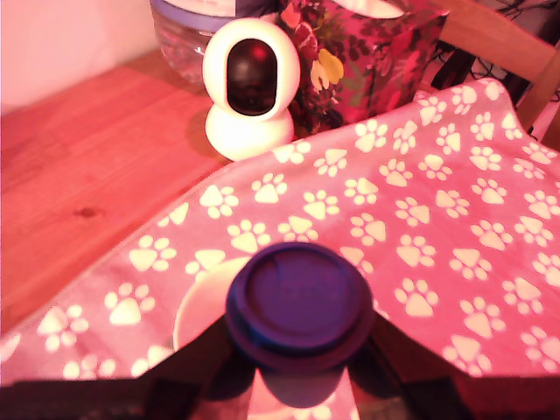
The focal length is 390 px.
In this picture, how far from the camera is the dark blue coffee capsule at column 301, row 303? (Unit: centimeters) About 8.4 centimeters
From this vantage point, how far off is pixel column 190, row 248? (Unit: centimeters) About 31.2 centimeters
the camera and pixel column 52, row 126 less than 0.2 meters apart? No
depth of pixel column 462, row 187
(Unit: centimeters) About 38.1 centimeters
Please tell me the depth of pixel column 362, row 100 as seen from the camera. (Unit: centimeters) About 33.7 centimeters
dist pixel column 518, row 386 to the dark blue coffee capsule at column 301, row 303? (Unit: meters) About 0.042 meters
